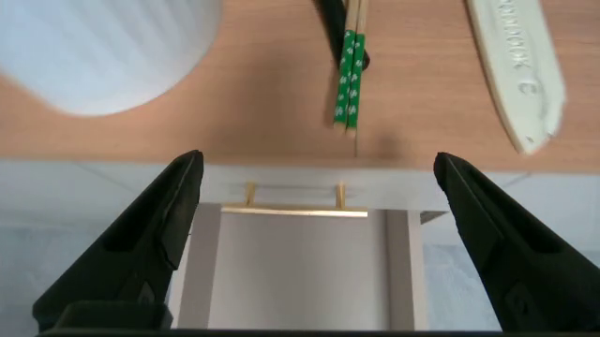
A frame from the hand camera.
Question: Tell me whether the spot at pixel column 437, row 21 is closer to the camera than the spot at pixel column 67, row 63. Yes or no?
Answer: no

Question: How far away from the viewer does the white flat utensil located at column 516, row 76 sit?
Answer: about 20 cm

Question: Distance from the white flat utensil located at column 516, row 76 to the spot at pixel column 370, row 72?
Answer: about 9 cm

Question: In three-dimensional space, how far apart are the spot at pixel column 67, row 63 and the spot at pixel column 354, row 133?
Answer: about 18 cm

